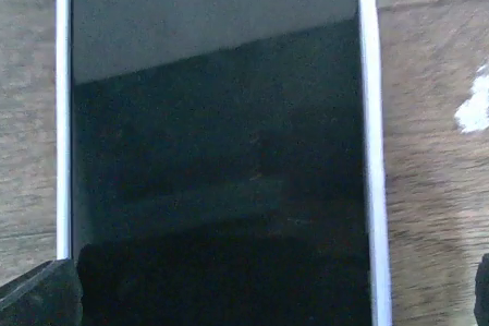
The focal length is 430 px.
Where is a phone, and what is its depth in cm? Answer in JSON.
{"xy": [222, 203], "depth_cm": 9.7}
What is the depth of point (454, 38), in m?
0.107
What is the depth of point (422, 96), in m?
0.107
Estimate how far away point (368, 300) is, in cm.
9.2
